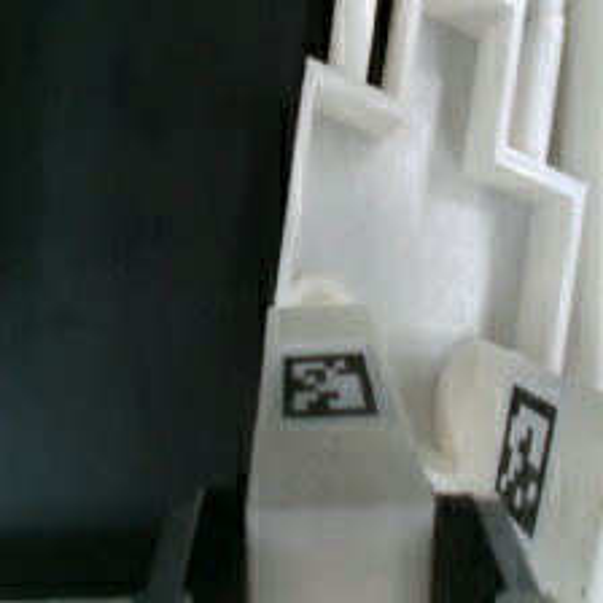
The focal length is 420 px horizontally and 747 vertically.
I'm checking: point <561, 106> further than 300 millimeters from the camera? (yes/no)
no
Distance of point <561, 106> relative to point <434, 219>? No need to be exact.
approximately 52 millimeters
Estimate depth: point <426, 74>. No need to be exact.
approximately 171 millimeters
